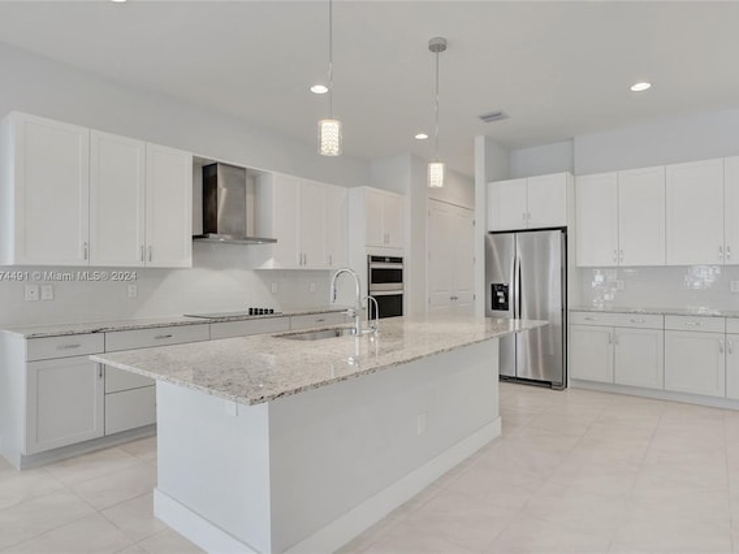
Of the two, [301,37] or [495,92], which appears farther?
[495,92]

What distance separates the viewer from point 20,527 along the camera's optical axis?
2347 mm

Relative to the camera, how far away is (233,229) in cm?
442

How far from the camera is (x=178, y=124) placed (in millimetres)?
4328

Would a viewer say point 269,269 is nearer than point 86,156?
No

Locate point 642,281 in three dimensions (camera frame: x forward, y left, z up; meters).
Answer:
(4.98, -2.95, -0.05)

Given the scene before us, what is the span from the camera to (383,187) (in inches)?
250

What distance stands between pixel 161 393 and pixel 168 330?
1.41 m

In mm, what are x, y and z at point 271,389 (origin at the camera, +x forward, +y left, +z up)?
(1531, 316, -363)

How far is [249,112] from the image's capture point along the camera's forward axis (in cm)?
459

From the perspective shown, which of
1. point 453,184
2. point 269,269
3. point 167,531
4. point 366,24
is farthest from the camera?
point 453,184

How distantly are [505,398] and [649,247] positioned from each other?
2.14 m

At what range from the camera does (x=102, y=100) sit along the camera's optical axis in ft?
12.6

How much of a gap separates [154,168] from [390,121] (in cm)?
231

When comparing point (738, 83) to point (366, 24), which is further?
point (738, 83)

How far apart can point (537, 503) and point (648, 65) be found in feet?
10.7

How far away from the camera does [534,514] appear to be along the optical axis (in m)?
2.37

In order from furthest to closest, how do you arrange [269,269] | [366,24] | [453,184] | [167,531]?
[453,184], [269,269], [366,24], [167,531]

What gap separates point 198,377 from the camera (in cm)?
170

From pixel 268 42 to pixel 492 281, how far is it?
3.43 meters

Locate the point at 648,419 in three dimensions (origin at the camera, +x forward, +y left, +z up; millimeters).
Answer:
(3885, -2357, -1202)

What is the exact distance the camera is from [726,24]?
293 cm

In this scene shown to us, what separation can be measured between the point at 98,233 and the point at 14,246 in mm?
504
